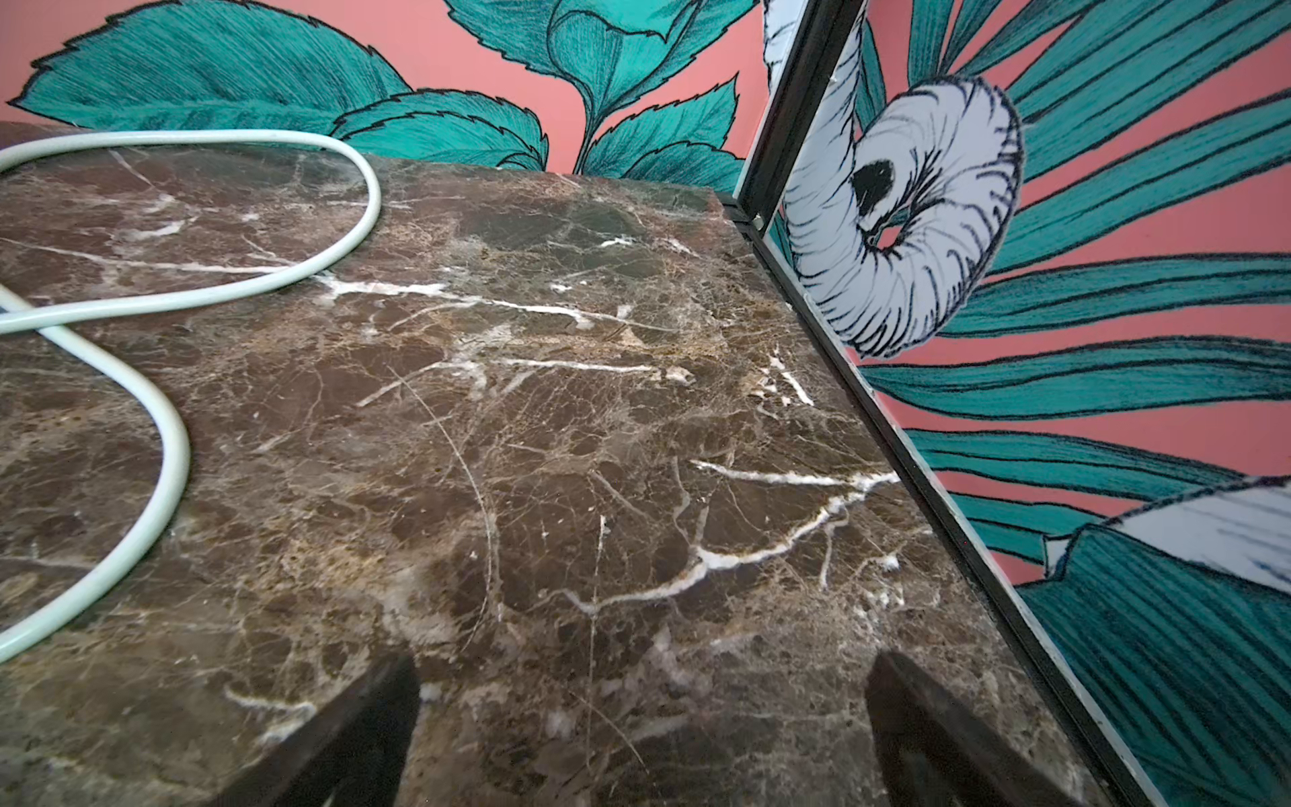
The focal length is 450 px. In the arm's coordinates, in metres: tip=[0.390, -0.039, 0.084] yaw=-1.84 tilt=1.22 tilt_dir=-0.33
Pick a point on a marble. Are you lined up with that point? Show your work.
Marble: pixel (540, 463)
Going straight down, the gripper lands at: (601, 743)
Error right in the image ~ -0.035 m
Error up in the image ~ 0.097 m
Image right, in the arm's axes = (cos(yaw), sin(yaw)) = (cos(-1.84), sin(-1.84)) = (-0.266, -0.964)
Image up, in the arm's axes = (-sin(yaw), cos(yaw)) = (0.964, -0.266)
Move = error right * image right + error up * image up = -0.035 * (-0.266, -0.964) + 0.097 * (0.964, -0.266) = (0.103, 0.008) m
New position = tip + move = (0.390, -0.039) + (0.103, 0.008) = (0.493, -0.031) m
Distance to move = sqrt(0.103**2 + 0.008**2) = 0.103 m
Lined up (within 0.02 m)? 0.103 >= 0.02, so no
